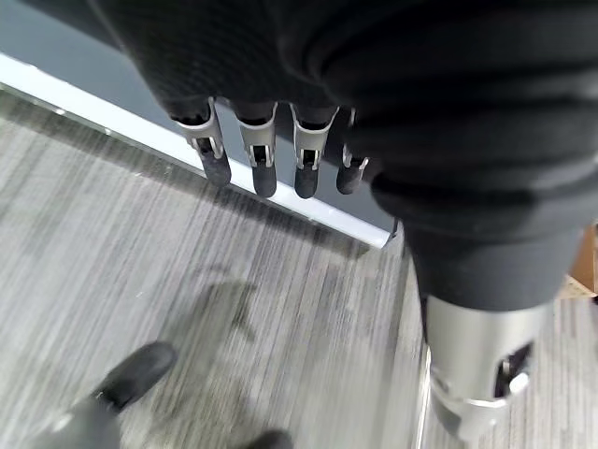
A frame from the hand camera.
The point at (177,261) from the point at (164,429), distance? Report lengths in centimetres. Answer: About 28.3 cm
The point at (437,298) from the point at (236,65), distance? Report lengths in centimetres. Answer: About 7.6 cm
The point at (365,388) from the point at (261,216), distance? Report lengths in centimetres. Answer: About 41.7 cm
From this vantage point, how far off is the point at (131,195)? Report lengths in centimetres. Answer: About 53.9 cm
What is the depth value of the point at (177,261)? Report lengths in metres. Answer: About 0.543 m
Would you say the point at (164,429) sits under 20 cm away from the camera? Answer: No
